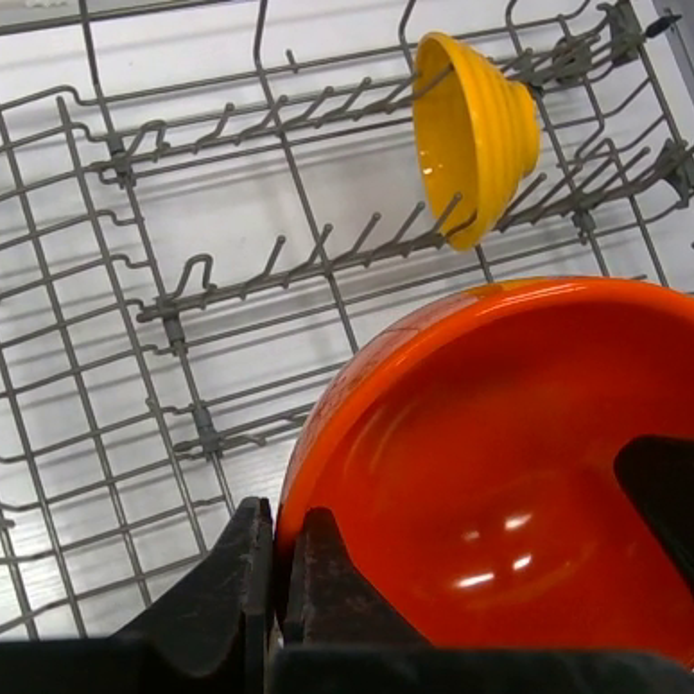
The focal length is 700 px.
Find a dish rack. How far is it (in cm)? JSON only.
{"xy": [128, 259], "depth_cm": 44.4}
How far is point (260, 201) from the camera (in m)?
0.483
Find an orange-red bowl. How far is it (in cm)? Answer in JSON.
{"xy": [458, 449], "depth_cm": 17.6}
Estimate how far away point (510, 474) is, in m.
0.179
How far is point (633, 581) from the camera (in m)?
0.172
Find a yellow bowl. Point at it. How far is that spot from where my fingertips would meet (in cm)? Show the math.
Where the fingertips would meet: at (294, 516), depth ≈ 14.9 cm
Yellow bowl: at (474, 117), depth ≈ 36.1 cm
Ahead = object depth − fingertip depth = 36.1 − 14.9 = 21.2 cm
Right of the fingertips ≈ 8.4 cm
Down from the fingertips ≈ -18.3 cm
Straight-line distance = √(ahead² + right² + down²) = √(21.2² + 8.4² + (-18.3)²) = 29.2 cm
